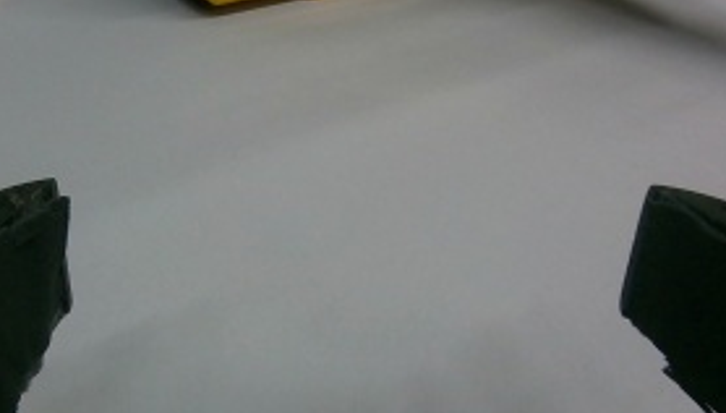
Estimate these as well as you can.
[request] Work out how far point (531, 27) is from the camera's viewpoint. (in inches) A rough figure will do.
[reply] 14 inches.
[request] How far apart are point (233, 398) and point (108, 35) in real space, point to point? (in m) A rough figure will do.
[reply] Estimated: 0.22 metres.
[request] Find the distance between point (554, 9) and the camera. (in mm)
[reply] It's about 386 millimetres away.
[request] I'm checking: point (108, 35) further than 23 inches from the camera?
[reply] nope
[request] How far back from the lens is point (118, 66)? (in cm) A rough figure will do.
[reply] 26 centimetres.
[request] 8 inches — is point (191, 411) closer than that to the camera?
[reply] yep
